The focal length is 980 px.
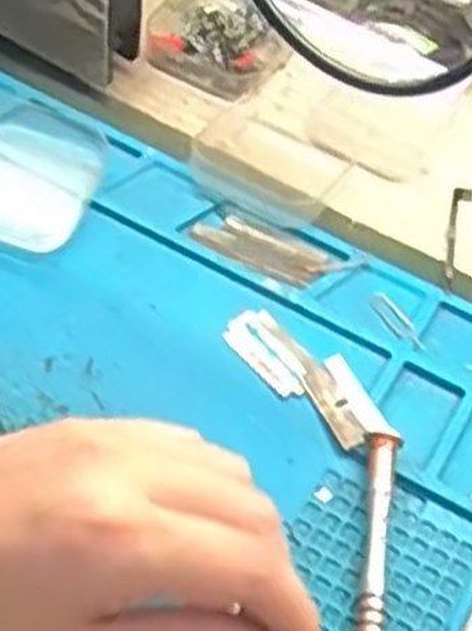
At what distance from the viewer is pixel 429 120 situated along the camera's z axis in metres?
0.475

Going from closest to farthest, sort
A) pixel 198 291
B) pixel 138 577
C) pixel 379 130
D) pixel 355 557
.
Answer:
1. pixel 138 577
2. pixel 355 557
3. pixel 198 291
4. pixel 379 130

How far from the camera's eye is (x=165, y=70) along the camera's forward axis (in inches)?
19.25

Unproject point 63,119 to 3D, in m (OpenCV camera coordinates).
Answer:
(-0.077, -0.086, 0.451)

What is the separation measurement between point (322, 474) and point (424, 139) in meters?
0.185

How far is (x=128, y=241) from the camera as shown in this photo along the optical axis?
0.419 metres

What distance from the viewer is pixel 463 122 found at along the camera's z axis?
1.560 feet

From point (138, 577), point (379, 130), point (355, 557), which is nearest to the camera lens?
point (138, 577)

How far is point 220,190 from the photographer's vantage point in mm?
434

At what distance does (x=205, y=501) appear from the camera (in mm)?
266

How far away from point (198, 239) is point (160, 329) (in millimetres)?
48

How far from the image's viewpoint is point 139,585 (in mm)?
246

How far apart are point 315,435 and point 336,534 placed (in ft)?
0.136

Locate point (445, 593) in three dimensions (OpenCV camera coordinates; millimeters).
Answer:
(75, 99, 340)

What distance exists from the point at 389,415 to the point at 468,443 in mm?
32

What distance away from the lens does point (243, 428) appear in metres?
0.373

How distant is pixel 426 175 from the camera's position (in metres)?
0.461

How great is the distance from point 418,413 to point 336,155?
13.5 cm

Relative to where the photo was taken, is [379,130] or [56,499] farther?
[379,130]

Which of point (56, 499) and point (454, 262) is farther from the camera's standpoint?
point (454, 262)

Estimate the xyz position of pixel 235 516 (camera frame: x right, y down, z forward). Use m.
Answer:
(0.000, 0.056, 0.269)
